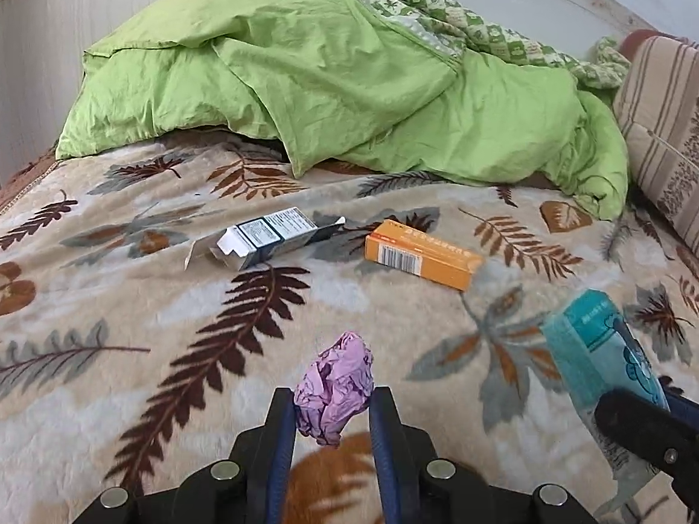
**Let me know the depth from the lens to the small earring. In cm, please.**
I don't see any small earring in this image.

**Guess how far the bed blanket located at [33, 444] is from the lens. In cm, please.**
About 16 centimetres.

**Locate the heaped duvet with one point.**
[335, 82]

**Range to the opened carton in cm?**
About 30 centimetres.

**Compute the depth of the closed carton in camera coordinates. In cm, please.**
About 32 centimetres.

